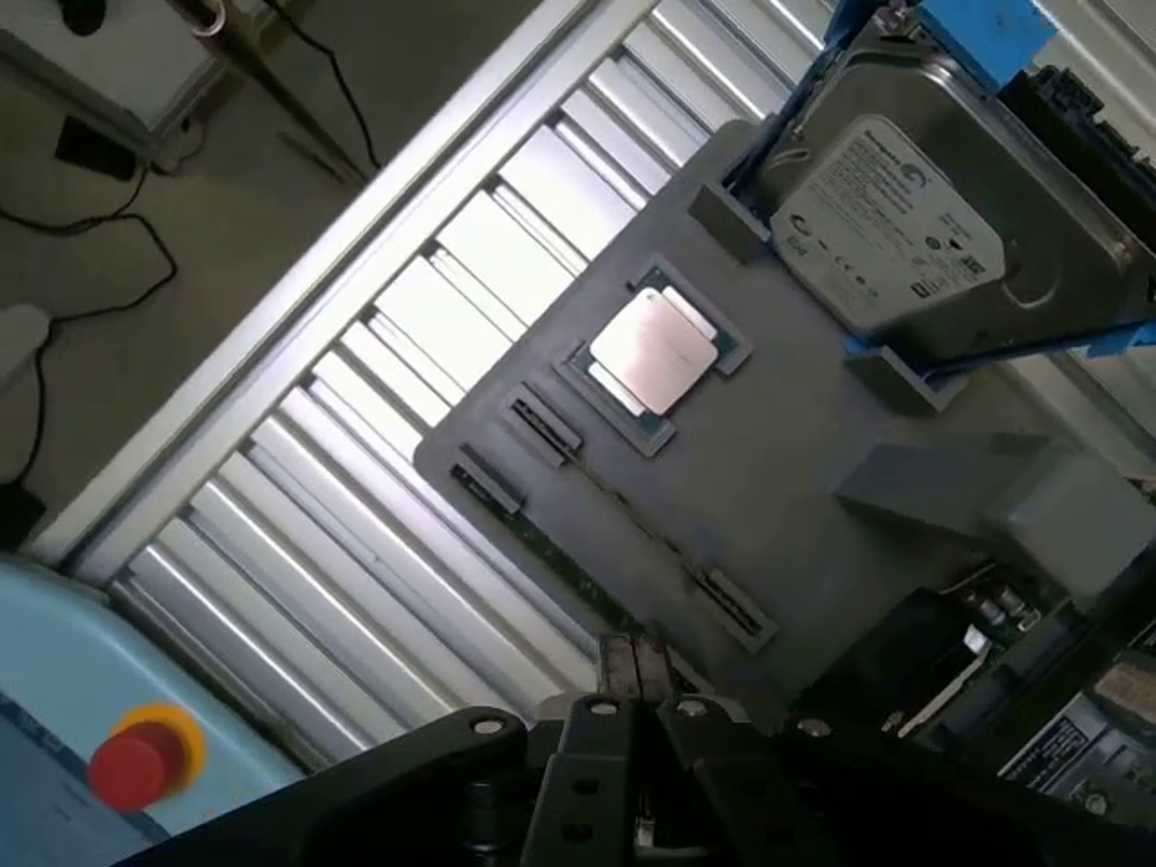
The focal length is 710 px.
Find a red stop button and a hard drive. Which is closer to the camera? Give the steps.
Red stop button: pixel (138, 766), depth ≈ 25.4 cm
Hard drive: pixel (905, 194), depth ≈ 20.0 cm
Depths: 20.0 < 25.4
Closer: hard drive
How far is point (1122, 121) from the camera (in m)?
0.310
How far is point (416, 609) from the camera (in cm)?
31.9
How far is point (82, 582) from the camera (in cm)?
29.0
